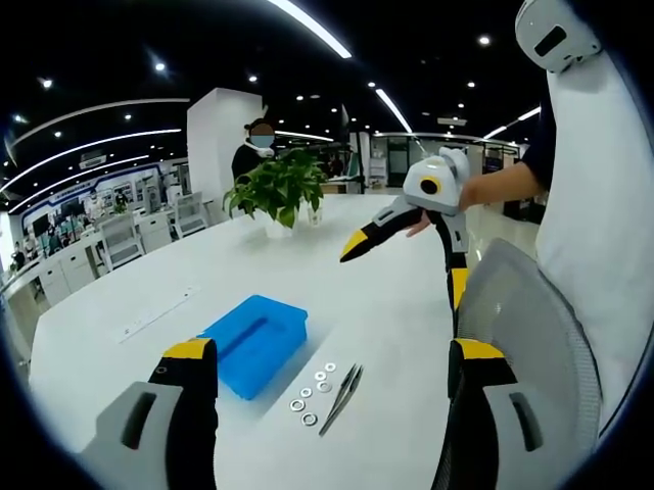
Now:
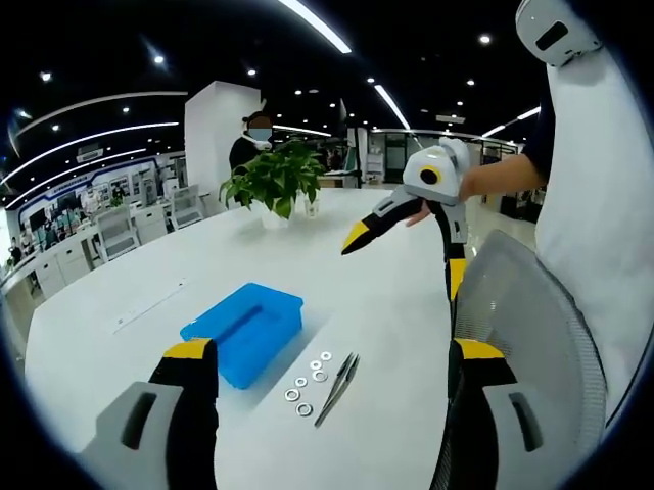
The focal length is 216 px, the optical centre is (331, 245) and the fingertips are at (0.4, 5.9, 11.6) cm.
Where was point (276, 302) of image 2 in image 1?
[281, 314]
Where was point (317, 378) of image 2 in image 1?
[321, 388]
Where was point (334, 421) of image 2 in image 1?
[338, 430]
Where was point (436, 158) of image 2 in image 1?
[436, 168]
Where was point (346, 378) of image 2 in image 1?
[350, 388]
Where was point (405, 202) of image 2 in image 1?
[404, 212]
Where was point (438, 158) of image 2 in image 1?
[438, 168]
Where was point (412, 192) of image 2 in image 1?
[412, 202]
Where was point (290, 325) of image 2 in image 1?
[295, 336]
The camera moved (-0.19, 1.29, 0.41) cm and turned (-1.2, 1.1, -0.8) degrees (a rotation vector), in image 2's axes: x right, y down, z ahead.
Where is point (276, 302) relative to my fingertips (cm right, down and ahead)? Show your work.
Same point in image 1: (281, 314)
Lens distortion: small
With the camera's turn undone = (281, 314) rotated by (1.2, -1.1, 0.8) degrees = (276, 309)
Shift in y = 309 − 302 = 7 px, too small to triangulate
Estimated depth ≈ 34.7 cm
Right of the camera ≈ -9.3 cm
Down from the camera ≈ 9.6 cm
From the fingertips = (right, down, depth) − fingertips = (-9.3, 9.6, 34.7) − (0.4, 5.9, 11.6) = (-9.7, 3.7, 23.1) cm
Would the fingertips close on that exact spot? no
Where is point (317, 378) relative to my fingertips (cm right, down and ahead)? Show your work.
Same point in image 1: (321, 388)
Lens distortion: too large to triangulate
Estimated depth ≈ 23.9 cm
Right of the camera ≈ -1.8 cm
Down from the camera ≈ 17.0 cm
From the fingertips = (right, down, depth) − fingertips = (-1.8, 17.0, 23.9) − (0.4, 5.9, 11.6) = (-2.2, 11.1, 12.3) cm
Would the fingertips close on that exact spot? no
